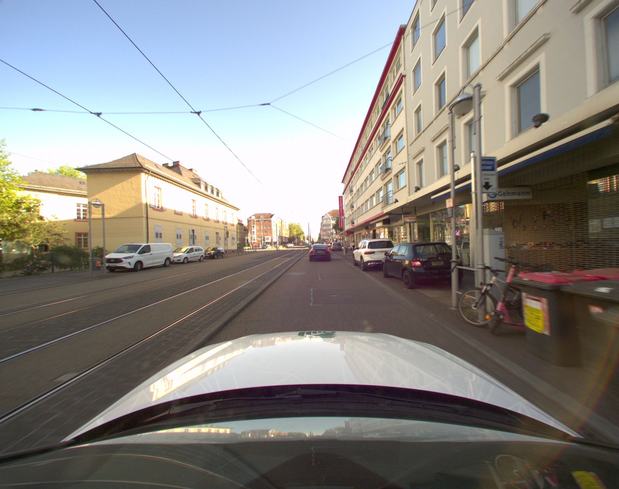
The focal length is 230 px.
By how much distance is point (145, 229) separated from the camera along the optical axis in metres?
22.2

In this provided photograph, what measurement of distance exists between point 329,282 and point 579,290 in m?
6.71

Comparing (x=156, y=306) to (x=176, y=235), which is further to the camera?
(x=176, y=235)

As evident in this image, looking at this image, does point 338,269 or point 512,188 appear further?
point 338,269

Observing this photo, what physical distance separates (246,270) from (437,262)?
998 centimetres

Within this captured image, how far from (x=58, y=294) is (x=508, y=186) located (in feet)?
50.6

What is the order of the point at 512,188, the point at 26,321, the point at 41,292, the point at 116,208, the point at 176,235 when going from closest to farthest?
the point at 26,321
the point at 512,188
the point at 41,292
the point at 116,208
the point at 176,235

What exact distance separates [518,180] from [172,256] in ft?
73.8

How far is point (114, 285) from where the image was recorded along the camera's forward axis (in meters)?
9.85

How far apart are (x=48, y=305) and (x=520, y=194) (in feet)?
43.6

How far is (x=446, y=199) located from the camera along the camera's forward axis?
5.10 metres

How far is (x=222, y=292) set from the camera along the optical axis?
7071 millimetres

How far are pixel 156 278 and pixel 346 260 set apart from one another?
12689 millimetres

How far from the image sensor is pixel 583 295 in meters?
2.41

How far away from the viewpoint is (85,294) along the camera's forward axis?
24.8 ft

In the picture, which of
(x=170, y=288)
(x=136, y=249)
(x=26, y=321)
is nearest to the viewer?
(x=26, y=321)

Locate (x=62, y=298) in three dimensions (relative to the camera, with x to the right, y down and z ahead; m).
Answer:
(-7.60, 1.65, 6.99)

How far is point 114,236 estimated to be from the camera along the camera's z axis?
2199cm

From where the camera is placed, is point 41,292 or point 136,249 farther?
point 136,249

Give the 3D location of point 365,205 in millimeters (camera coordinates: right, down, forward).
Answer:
(6930, -5002, 31321)

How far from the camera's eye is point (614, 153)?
4453 mm

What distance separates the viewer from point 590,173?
541 centimetres

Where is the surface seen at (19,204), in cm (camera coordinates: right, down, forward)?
(-2819, -368, 2220)
